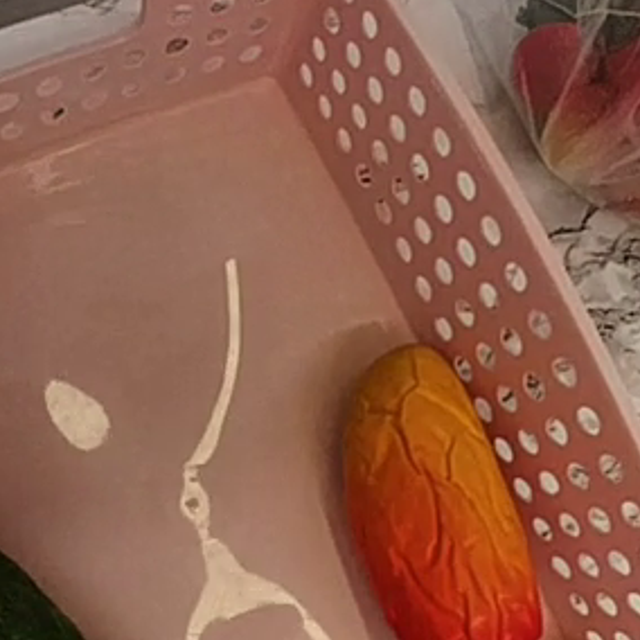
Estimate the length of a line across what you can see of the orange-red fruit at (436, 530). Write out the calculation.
True size ≈ 4.7 cm
Endpoints: (364, 559), (511, 501)
Size in the image = √((511 − 364)² + (559 − 501)²) = 158 px
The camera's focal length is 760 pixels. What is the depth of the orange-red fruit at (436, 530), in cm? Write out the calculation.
Distance from the camera = focal length × true size / size in the image = 760 × 4.7 / 158 = 22.6 cm
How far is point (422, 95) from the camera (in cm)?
21.1
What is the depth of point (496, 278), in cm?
21.5
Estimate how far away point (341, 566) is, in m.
0.244
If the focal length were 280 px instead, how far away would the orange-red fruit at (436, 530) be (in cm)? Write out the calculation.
Distance from the camera = focal length × true size / size in the image = 280 × 4.7 / 158 = 8.3 cm
